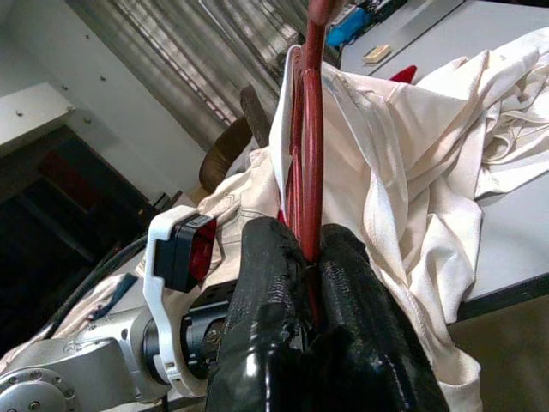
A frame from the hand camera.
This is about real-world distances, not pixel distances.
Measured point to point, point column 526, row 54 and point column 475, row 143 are 0.087 m apart.
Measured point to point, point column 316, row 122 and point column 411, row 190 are 0.206 m apart.
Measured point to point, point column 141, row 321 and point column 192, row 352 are 0.041 m apart.
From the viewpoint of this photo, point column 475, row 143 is 0.265 m away.
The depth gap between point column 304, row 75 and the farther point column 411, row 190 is 0.180 m.
